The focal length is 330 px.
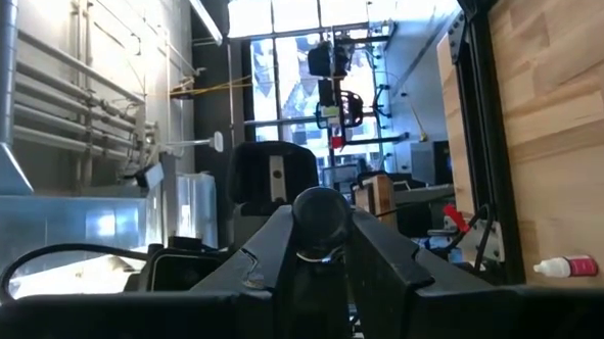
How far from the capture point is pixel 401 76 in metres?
3.32

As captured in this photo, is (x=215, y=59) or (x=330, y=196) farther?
(x=215, y=59)

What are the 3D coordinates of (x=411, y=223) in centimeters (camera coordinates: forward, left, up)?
(145.4, -47.4, -23.2)

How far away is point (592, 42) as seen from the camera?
28.9 cm

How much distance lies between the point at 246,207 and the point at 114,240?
8.417 feet

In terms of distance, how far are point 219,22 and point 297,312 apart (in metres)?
4.18

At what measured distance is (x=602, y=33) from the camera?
0.28m

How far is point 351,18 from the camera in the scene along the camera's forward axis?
11.864 feet

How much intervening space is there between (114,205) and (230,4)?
2.66 meters

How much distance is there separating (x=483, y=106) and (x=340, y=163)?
124.41 inches

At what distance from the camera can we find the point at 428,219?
4.989 ft

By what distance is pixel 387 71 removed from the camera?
3691 mm

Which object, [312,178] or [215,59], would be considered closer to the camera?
[312,178]

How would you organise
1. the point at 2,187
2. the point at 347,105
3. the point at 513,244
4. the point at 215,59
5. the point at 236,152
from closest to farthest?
the point at 236,152, the point at 513,244, the point at 2,187, the point at 347,105, the point at 215,59

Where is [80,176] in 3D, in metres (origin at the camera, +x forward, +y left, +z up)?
(2.431, 1.657, -0.050)

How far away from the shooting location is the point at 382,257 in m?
0.07

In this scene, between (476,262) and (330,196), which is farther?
(476,262)

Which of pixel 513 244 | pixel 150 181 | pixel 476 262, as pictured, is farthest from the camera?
pixel 150 181

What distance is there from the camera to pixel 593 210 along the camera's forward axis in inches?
11.90

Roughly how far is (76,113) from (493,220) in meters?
2.85

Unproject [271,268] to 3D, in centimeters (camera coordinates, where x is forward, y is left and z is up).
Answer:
(6.6, 0.6, -2.0)

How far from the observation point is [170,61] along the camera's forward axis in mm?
3579

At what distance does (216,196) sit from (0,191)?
2.19 metres
